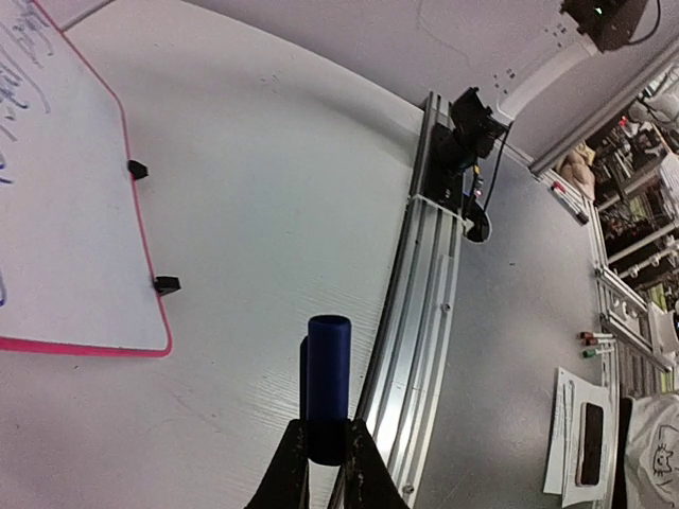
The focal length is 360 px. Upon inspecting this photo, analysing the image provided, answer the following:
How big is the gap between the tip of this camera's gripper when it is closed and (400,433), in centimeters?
33.6

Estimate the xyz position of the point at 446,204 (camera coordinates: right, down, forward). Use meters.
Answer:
(0.188, -0.071, 0.566)

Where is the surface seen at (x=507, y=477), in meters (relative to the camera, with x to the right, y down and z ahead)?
(0.247, 0.321, 0.392)

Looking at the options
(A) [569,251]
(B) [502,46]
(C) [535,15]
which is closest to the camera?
(C) [535,15]

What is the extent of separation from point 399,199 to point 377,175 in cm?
5.2

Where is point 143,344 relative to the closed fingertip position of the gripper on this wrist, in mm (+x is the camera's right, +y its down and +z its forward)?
(-159, 30, 179)

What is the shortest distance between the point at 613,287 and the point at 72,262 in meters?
0.99

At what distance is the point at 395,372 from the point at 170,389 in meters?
0.25

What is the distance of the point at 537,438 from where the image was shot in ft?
1.43

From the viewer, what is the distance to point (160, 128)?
0.45 m

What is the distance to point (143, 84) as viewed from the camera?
47.4cm

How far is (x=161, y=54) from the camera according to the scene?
0.52 meters

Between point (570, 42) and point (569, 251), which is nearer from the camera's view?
point (570, 42)

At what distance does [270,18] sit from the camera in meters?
0.64

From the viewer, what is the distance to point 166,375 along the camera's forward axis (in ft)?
1.07

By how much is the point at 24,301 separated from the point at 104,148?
0.23 m

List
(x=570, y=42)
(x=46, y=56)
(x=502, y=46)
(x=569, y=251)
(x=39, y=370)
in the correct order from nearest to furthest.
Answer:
(x=46, y=56), (x=39, y=370), (x=570, y=42), (x=502, y=46), (x=569, y=251)

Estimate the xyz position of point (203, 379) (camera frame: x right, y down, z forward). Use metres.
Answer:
(-0.130, 0.134, 0.339)

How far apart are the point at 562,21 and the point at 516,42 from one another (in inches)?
9.05

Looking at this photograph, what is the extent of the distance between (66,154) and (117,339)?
167mm

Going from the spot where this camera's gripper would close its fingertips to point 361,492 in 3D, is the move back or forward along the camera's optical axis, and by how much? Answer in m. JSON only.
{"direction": "back", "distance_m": 0.034}

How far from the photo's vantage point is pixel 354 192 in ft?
1.72

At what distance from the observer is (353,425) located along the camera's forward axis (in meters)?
0.09

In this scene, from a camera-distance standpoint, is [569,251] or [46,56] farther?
[569,251]

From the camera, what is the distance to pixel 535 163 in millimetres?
745

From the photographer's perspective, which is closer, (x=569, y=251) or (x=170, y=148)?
(x=170, y=148)

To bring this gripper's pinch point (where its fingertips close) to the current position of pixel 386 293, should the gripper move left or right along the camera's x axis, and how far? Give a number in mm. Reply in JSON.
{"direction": "right", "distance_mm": 74}
